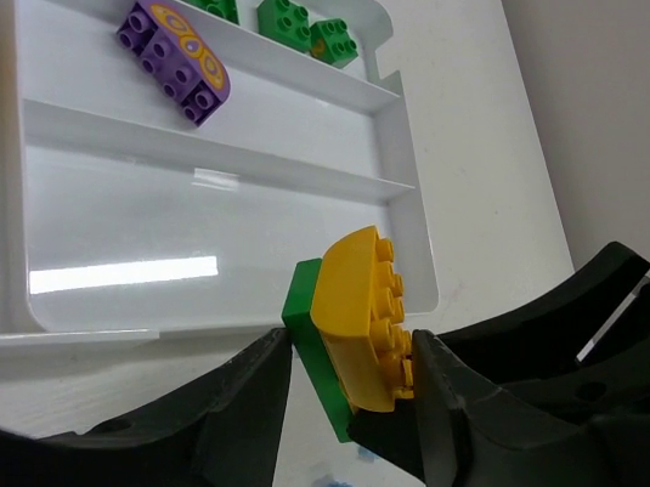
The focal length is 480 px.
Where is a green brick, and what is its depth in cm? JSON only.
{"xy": [305, 335], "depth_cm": 14.7}
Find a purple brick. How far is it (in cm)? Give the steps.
Pixel: (164, 43)
Endpoints: (153, 75), (199, 36)
Span in pixels = √((199 − 153)² + (75 − 36)²) = 60 px
True span ≈ 3.4 cm
Depth = focal length × true span / span in pixels = 480 × 3.4 / 60 = 27.2 cm
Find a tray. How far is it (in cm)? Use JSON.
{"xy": [140, 226], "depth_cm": 25.0}
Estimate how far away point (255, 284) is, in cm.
29.4
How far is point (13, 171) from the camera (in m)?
0.196
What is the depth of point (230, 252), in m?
0.285
